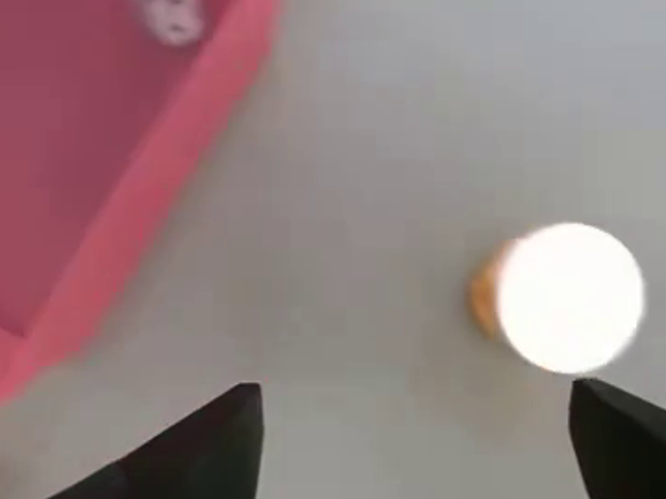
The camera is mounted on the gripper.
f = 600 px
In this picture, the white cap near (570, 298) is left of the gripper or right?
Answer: right
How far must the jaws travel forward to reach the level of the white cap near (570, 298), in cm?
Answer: 7.9 centimeters
